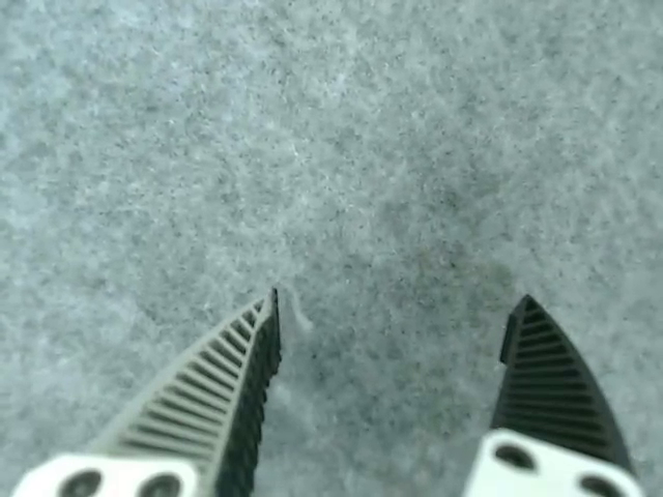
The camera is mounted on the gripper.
| distance camera to the spot at pixel (453,439) (millimetres) | 153 |
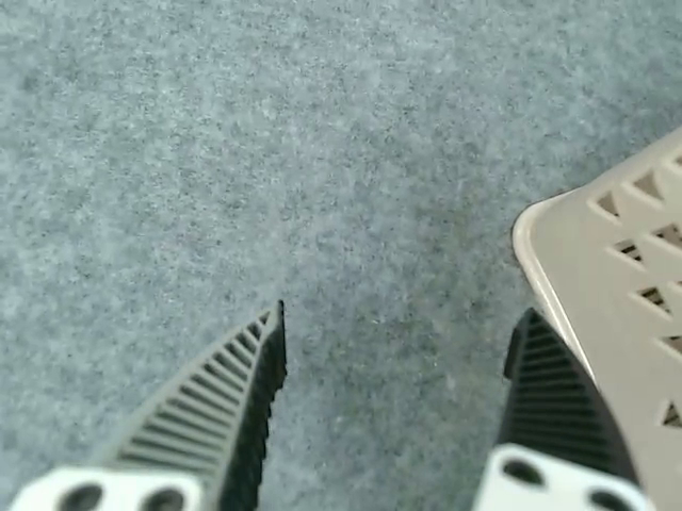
| distance camera to the spot at pixel (279,122) (millimetres) | 203 |
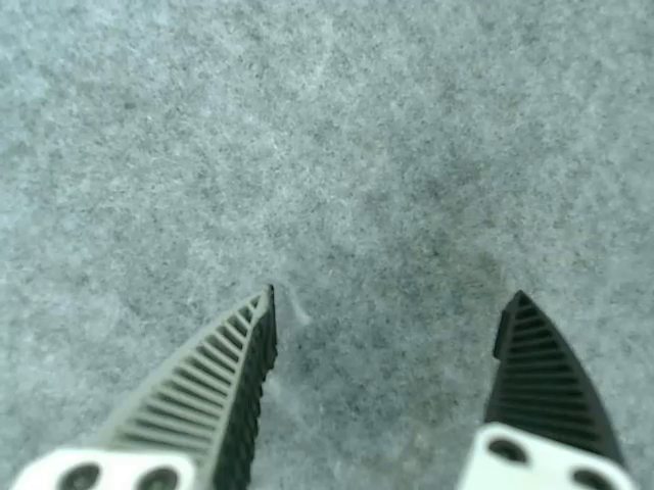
| distance camera to the spot at pixel (207,375) (millimetres) | 98 |
